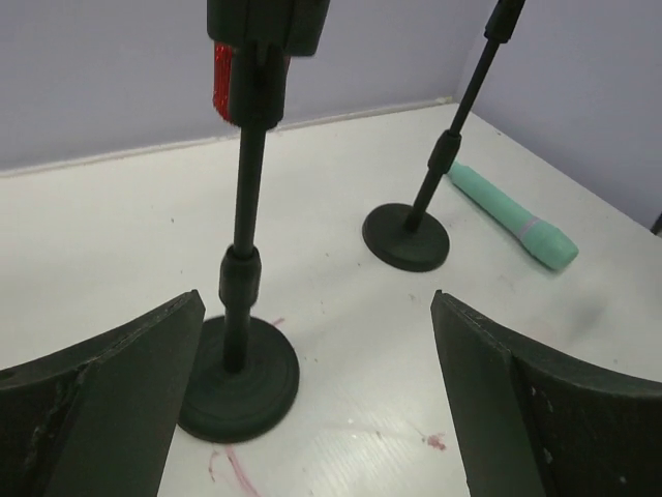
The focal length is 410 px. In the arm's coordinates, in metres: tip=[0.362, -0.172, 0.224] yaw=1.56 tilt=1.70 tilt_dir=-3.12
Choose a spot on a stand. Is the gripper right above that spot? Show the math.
Stand: pixel (403, 235)
Where the gripper would land: (268, 489)
Error right in the image ≈ 0.127 m
Error up in the image ≈ 0.277 m
Image right, in the arm's axes = (cos(yaw), sin(yaw)) = (cos(1.56), sin(1.56)) = (0.011, 1.000)
Image up, in the arm's axes = (-sin(yaw), cos(yaw)) = (-1.000, 0.011)
Move = error right × image right + error up × image up = 0.127 × (0.011, 1.000) + 0.277 × (-1.000, 0.011) = (-0.276, 0.130) m
Target = tip + move = (0.362, -0.172) + (-0.276, 0.130) = (0.086, -0.042) m
Distance to move = √((-0.276)² + 0.130²) = 0.305 m
Lined up (within 0.02 m)? 0.305 ≥ 0.02, so no
